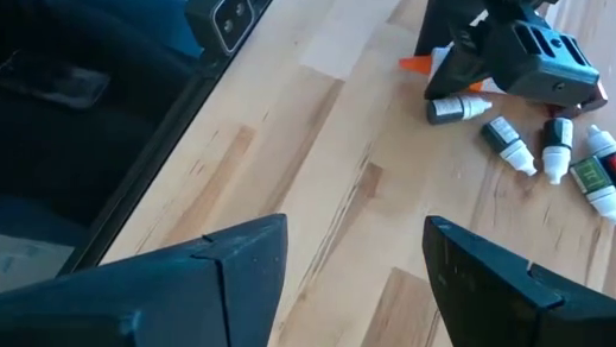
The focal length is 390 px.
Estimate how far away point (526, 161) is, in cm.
27.1
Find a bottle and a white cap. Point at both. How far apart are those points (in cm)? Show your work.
Bottle: pixel (500, 134), depth ≈ 27.7 cm
White cap: pixel (556, 156), depth ≈ 27.1 cm
Gap across the image ≈ 4.1 cm
Depth gap = 27.7 − 27.1 = 0.6 cm
Straight-line distance = √(gap across the image² + depth gap²) = √(4.1² + 0.6²) = 4.1 cm
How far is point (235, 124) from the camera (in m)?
0.300
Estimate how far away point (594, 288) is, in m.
0.254
